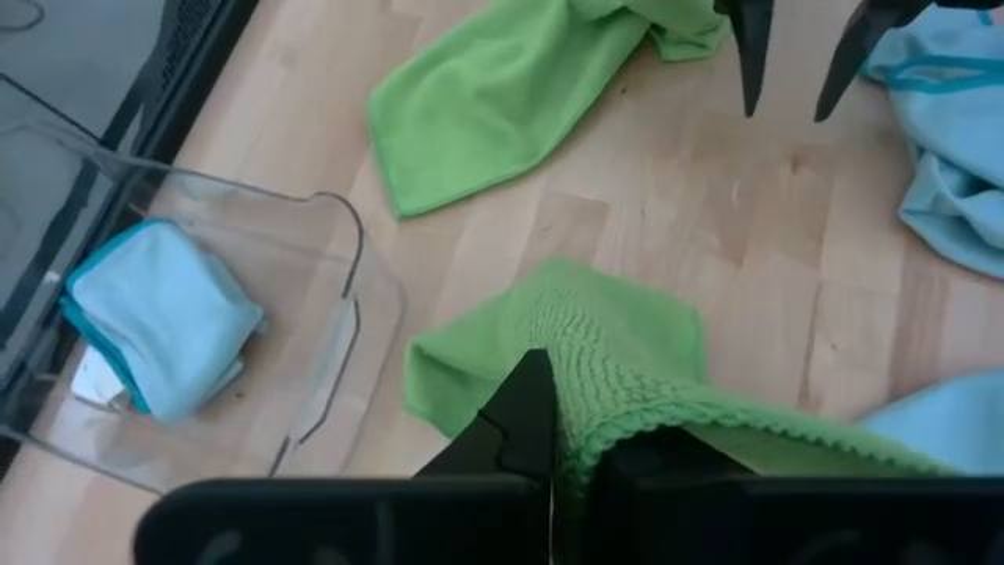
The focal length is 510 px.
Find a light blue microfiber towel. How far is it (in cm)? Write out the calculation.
Location: (159, 306)
Opposite edges: (108, 362), (221, 266)
Apparent span = √((221 − 108)² + (362 − 266)²) = 148 px
Physical span ≈ 9.3 cm
Distance = focal length × physical span ÷ apparent span = 510 × 9.3 ÷ 148 = 32.0 cm
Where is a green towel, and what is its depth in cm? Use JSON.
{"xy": [479, 104], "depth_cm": 36.1}
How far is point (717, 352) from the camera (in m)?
0.315
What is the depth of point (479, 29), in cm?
39.2
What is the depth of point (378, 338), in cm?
34.3
